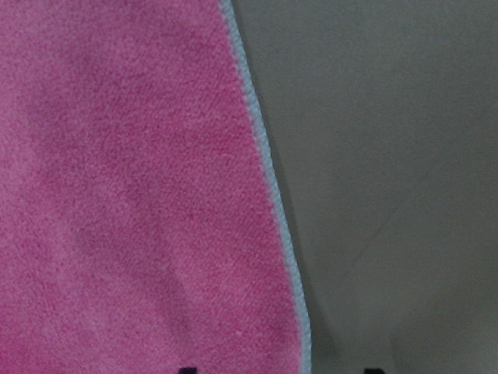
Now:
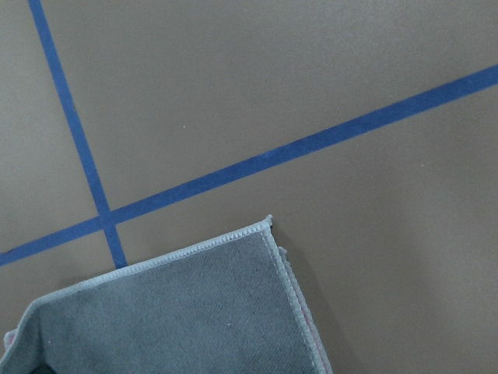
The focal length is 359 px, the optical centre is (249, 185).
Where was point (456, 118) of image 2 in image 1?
out of view
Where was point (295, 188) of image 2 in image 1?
out of view
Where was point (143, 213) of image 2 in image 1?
out of view
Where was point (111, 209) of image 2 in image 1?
out of view
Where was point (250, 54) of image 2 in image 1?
out of view
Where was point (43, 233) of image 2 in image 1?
out of view
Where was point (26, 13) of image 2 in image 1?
out of view
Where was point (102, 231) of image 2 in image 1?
out of view
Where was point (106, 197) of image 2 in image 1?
out of view
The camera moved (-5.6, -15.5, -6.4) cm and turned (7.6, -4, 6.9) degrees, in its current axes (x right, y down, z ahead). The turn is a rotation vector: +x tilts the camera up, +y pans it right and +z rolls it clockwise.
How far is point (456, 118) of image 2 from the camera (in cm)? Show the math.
In image 1: out of view, so can't triangulate
Depth by eye: about 19.7 cm
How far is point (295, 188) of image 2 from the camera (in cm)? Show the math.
In image 1: out of view, so can't triangulate
Depth by eye: about 22.2 cm
